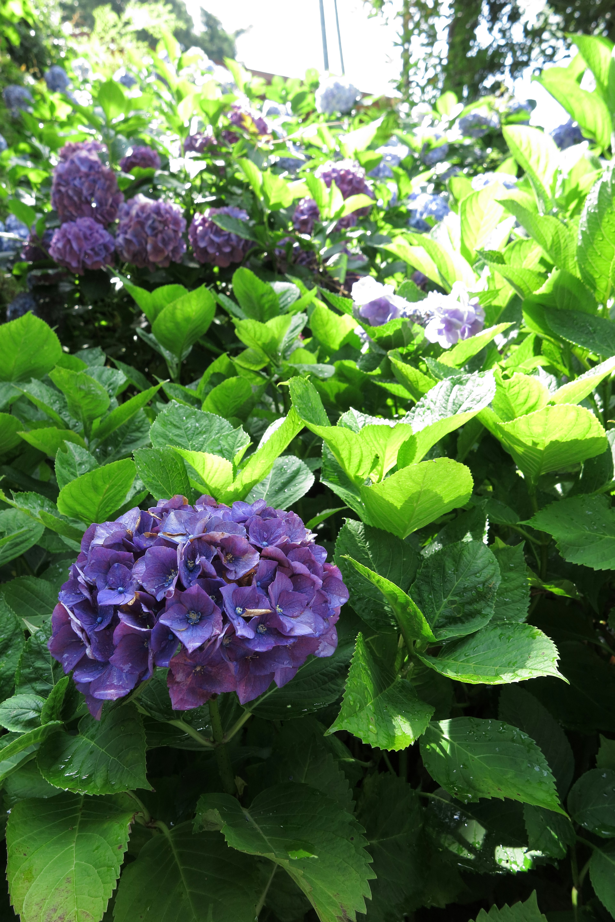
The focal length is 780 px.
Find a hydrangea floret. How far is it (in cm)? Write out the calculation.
Location: (195, 601)
Opposite edges: (52, 623), (342, 582)
Apparent size = sqrt((342 - 52)**2 + (623 - 582)**2) = 293 px
Physical size ~ 16.4 cm
Depth = focal length * physical size / apparent size = 780 * 16.4 / 293 = 43.7 cm
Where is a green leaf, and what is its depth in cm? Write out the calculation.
Location: (487, 762)
Opposite edges: (420, 739), (553, 786)
Apparent size = sqrt((553 - 420)**2 + (786 - 739)**2) = 141 px
Physical size ~ 8.3 cm
Depth = focal length * physical size / apparent size = 780 * 8.3 / 141 = 45.9 cm
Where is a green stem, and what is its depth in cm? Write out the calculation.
Location: (221, 750)
Opposite edges: (211, 698), (231, 794)
Apparent size = sqrt((231 - 211)**2 + (794 - 698)**2) = 98 px
Physical size ~ 6.6 cm
Depth = focal length * physical size / apparent size = 780 * 6.6 / 98 = 52.5 cm
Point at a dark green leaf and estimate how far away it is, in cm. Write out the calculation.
Location: (98, 754)
Opposite edges: (41, 772), (144, 740)
Apparent size = sqrt((144 - 41)**2 + (772 - 740)**2) = 108 px
Physical size ~ 6.1 cm
Depth = focal length * physical size / apparent size = 780 * 6.1 / 108 = 44.1 cm
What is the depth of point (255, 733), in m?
0.623
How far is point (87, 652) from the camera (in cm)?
42.6
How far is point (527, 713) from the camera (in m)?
0.596
